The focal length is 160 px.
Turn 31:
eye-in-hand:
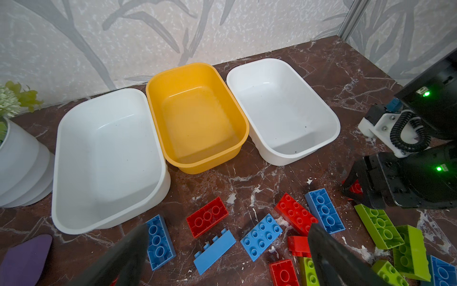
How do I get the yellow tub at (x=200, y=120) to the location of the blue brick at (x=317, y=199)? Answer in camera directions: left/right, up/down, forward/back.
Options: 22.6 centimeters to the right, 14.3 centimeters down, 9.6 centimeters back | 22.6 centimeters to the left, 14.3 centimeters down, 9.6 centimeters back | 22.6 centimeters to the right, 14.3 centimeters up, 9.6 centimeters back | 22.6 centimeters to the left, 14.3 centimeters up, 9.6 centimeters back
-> 22.6 centimeters to the right, 14.3 centimeters down, 9.6 centimeters back
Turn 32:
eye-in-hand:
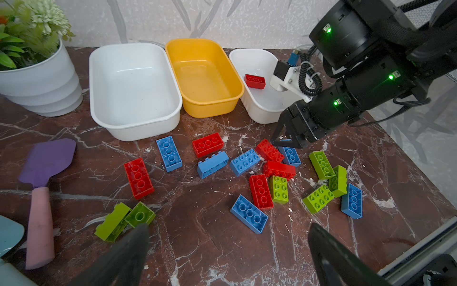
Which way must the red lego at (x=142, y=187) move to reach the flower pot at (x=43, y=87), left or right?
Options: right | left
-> left
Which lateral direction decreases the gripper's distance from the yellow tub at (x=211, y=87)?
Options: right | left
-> left
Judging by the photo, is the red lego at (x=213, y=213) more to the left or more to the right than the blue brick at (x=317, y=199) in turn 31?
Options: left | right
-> left
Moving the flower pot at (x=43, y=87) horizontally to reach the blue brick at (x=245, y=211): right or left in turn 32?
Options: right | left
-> right
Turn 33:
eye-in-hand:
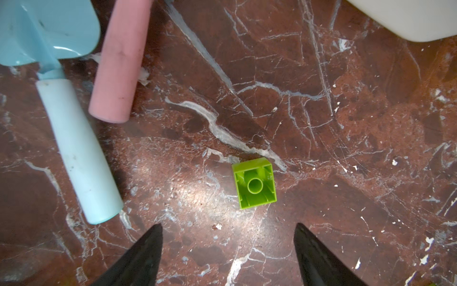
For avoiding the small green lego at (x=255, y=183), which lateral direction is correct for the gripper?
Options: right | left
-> left
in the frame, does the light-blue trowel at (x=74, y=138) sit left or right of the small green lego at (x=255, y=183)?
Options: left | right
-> left
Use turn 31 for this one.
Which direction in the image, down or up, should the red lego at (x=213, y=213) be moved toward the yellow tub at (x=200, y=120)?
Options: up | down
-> up
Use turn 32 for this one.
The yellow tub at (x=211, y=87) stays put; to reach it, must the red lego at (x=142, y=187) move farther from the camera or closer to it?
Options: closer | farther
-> farther
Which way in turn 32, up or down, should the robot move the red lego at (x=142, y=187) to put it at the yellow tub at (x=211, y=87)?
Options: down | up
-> up
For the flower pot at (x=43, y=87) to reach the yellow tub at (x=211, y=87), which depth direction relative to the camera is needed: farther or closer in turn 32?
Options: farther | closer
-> farther
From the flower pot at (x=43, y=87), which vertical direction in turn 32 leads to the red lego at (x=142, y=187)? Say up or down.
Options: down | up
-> down
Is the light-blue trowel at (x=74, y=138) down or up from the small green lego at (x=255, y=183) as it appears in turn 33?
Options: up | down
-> up
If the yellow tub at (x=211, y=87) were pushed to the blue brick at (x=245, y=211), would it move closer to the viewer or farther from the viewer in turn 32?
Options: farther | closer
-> closer
